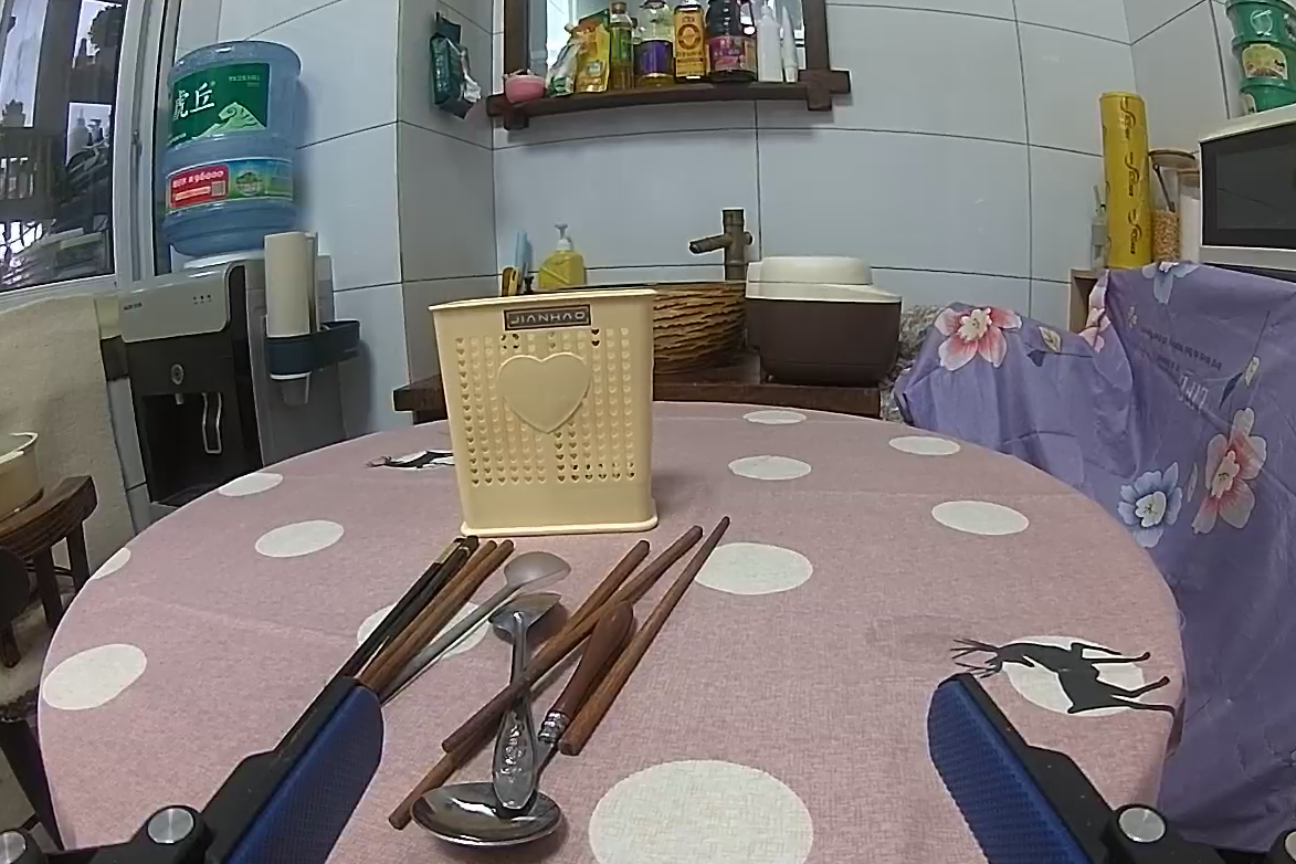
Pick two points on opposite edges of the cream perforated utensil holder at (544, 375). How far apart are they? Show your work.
True size: about 12.9 cm
Opposite edges: (449, 417), (650, 408)
Size in the image = sqrt((650 - 449)^2 + (417 - 408)^2) = 201 px
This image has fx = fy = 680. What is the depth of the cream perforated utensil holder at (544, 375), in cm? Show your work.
Depth = focal length * true size / size in the image = 680 * 12.9 / 201 = 43.6 cm
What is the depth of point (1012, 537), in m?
0.406
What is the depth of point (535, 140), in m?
1.366
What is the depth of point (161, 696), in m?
0.252
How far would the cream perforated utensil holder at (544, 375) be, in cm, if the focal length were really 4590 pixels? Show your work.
Depth = focal length * true size / size in the image = 4590 * 12.9 / 201 = 294.6 cm
